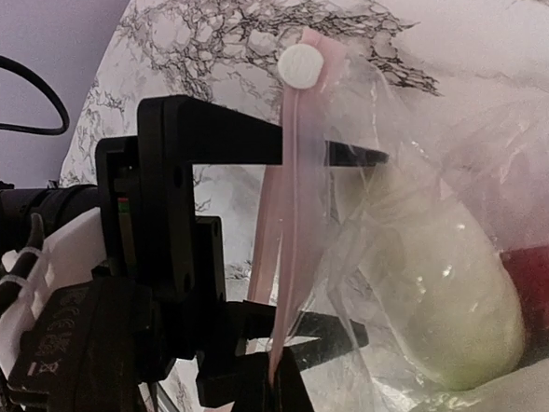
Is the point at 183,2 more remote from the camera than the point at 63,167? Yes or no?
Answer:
No.
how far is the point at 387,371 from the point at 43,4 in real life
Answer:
71.3 centimetres.
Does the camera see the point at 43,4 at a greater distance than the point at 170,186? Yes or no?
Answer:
Yes.
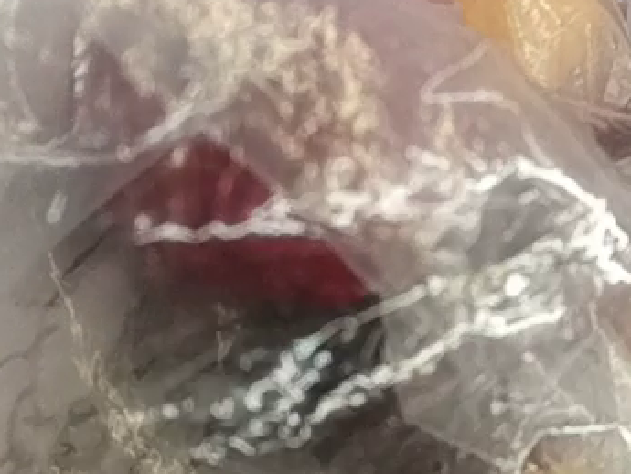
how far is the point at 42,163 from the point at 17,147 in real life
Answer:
0.6 centimetres.
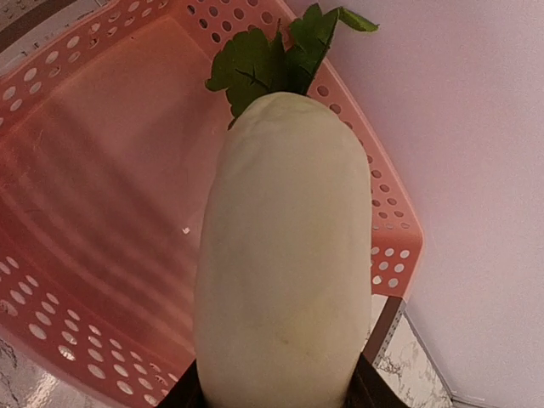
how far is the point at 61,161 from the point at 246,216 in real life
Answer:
14.4 centimetres.
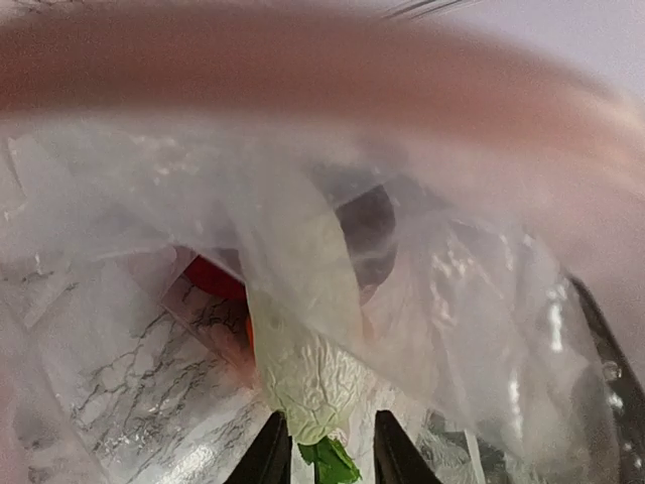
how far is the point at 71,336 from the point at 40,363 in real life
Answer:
2.1 centimetres.
